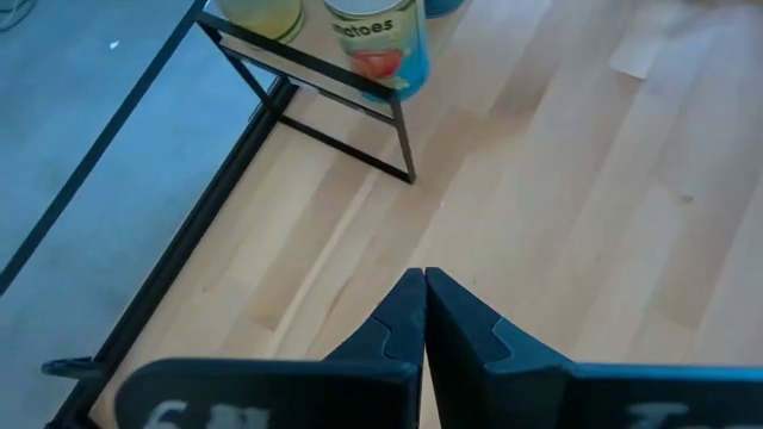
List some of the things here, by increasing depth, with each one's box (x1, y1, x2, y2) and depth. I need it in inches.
tomato can: [324, 0, 429, 99]; 10.1 in
black metal rack: [0, 0, 416, 429]; 19.5 in

